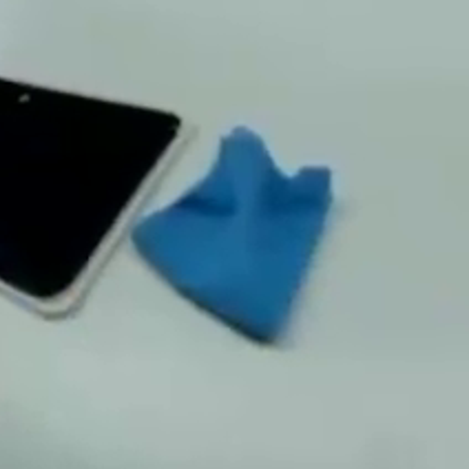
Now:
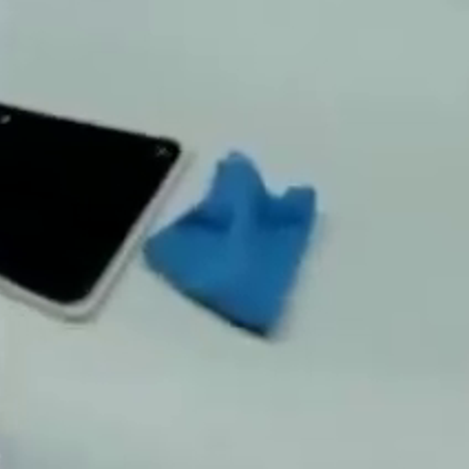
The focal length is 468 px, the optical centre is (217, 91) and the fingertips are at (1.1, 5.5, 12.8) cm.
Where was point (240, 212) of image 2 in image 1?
[246, 195]
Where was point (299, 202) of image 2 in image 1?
[313, 184]
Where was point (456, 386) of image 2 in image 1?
[466, 389]
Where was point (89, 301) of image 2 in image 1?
[73, 293]
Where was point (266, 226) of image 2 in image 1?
[274, 211]
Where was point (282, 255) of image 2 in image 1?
[291, 245]
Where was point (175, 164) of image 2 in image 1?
[175, 139]
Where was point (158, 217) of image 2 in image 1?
[153, 198]
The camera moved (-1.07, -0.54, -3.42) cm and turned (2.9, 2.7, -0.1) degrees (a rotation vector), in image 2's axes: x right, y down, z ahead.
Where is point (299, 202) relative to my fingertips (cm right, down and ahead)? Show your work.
Same point in image 1: (313, 184)
Lens distortion: small
Without the rotation = (313, 184) rotated by (-2.9, -2.7, 0.1) degrees = (291, 208)
Disparity in x = 291 - 299 = -8 px, too small to triangulate
Depth by eye ≈ 28.1 cm
Right of the camera ≈ 5.1 cm
Down from the camera ≈ 6.9 cm
From the fingertips = (right, down, depth) - fingertips = (5.1, 6.9, 28.1) - (1.1, 5.5, 12.8) = (4.0, 1.4, 15.3) cm
Would closing now pinch that exact spot? no
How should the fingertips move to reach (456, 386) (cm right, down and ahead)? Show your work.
Same point in image 1: (466, 389)
Lens distortion: too large to triangulate
Depth by eye ≈ 18.1 cm
Right of the camera ≈ 12.2 cm
Down from the camera ≈ 15.1 cm
From the fingertips = (right, down, depth) - fingertips = (12.2, 15.1, 18.1) - (1.1, 5.5, 12.8) = (11.1, 9.6, 5.3) cm
Would closing now pinch that exact spot? no
